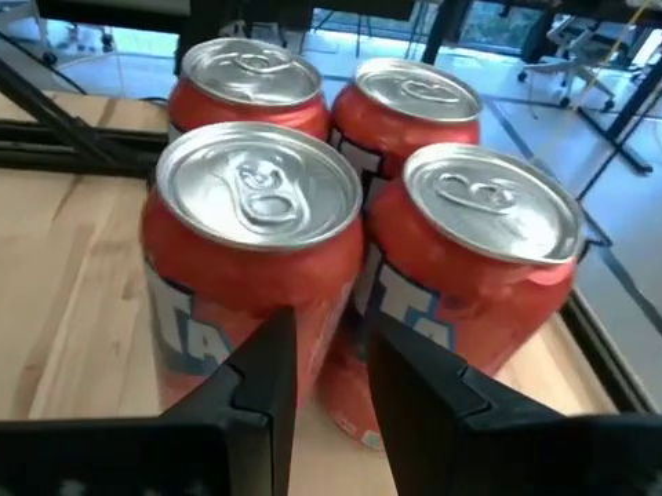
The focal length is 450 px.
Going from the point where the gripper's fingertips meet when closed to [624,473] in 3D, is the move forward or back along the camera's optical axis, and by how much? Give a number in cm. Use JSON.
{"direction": "back", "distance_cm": 7.2}

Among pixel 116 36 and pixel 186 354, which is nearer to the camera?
pixel 186 354

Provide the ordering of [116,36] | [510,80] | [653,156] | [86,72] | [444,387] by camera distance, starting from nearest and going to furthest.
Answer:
[444,387] → [86,72] → [116,36] → [653,156] → [510,80]

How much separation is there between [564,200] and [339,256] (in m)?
0.07

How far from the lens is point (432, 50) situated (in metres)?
2.47

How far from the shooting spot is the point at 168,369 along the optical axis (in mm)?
135

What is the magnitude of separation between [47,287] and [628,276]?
2.25 meters

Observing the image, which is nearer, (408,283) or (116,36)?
(408,283)

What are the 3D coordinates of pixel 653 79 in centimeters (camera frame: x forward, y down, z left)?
(288.9, -104.5, -198.2)

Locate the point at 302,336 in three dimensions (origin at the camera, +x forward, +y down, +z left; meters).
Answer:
(0.121, 0.024, 0.008)

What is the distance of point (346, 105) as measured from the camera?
0.17 m

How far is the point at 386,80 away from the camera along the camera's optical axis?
179mm

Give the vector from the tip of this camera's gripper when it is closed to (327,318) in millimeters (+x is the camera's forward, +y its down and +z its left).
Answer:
(13, 1, 4)

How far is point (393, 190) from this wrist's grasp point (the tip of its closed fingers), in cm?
4.5

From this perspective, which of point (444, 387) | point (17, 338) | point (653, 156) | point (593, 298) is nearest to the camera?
point (444, 387)

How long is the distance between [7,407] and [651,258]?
2532 mm

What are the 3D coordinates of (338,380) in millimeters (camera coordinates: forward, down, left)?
(175, 52, -3)

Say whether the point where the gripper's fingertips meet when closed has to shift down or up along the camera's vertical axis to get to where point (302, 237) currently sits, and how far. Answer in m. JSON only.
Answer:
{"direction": "up", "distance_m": 0.021}

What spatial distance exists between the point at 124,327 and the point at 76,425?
0.38 meters

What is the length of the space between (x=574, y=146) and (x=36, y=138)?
306.5cm

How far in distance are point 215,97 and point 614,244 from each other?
2.46 m

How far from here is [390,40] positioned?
131.15 inches

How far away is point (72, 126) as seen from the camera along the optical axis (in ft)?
1.53

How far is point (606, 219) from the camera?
2.33 meters

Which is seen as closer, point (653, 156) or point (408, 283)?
point (408, 283)

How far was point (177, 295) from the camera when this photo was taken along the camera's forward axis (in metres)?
0.11

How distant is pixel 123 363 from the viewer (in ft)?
1.15
